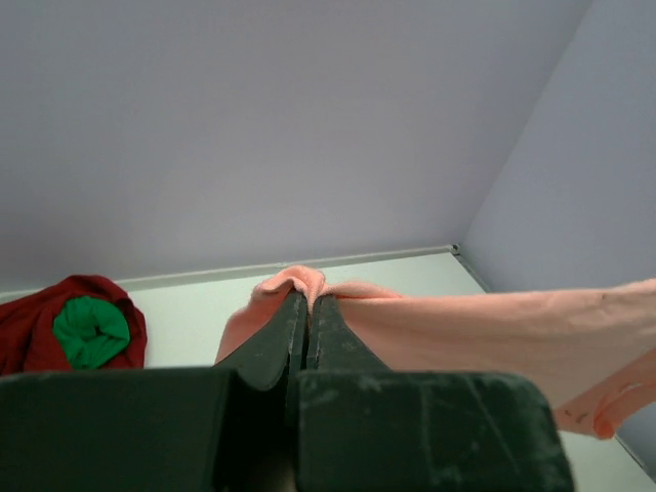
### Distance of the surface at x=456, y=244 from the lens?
1.189 m

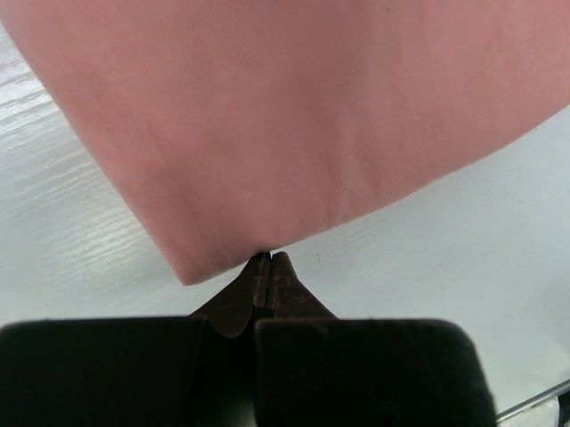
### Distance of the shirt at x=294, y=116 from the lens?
0.129 m

